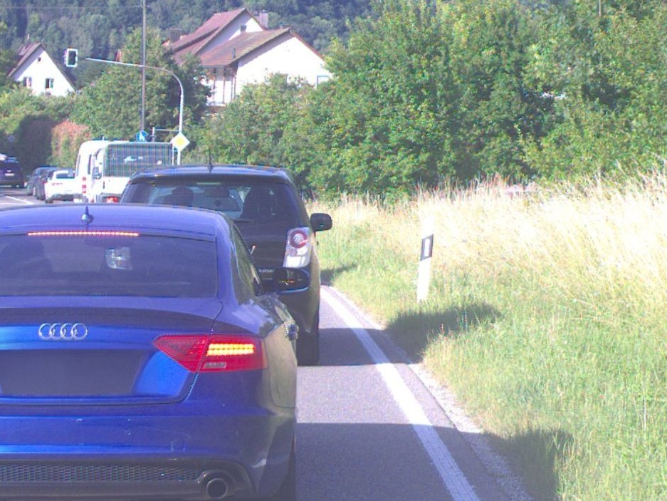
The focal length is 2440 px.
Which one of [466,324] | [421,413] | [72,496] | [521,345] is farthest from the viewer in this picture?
[466,324]

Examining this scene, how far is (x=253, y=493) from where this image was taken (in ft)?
30.9

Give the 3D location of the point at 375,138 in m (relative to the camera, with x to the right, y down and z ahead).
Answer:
(1.19, -3.16, 69.25)

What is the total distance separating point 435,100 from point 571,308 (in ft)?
146

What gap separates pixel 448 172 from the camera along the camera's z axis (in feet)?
227

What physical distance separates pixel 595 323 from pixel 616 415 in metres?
7.28

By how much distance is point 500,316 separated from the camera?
71.7 feet

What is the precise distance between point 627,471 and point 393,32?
57685 millimetres

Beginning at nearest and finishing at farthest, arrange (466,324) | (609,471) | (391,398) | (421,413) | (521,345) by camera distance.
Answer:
(609,471)
(421,413)
(391,398)
(521,345)
(466,324)

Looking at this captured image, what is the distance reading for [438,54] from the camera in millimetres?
67433

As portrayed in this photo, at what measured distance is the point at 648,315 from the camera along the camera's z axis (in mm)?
21416

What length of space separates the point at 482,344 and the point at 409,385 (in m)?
1.75

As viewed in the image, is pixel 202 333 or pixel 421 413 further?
pixel 421 413

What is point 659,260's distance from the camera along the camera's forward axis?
20706 mm

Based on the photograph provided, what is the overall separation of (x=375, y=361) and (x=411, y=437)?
5547 mm

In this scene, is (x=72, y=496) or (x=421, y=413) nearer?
(x=72, y=496)

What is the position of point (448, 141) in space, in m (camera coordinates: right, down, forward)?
(3.20, -3.01, 67.88)

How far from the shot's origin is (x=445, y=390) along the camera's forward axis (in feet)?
57.9

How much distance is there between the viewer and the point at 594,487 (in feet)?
37.2

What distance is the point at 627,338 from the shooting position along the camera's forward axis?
64.7 ft

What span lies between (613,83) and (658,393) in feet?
100

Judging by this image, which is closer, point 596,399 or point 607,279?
point 596,399

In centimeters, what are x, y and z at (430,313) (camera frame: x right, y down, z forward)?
(93, 60, 2339)
